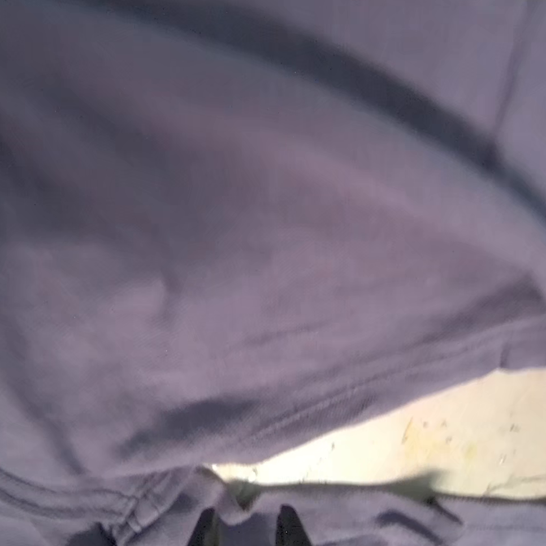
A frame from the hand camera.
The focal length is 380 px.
Q: For the cloth at (144, 200), what's the left/right correction for the gripper?
A: Left by 1.4 inches
Q: How far ahead of the fingertips is the cloth at (144, 200), measured along the gripper's pointing direction?
A: ~3.2 inches
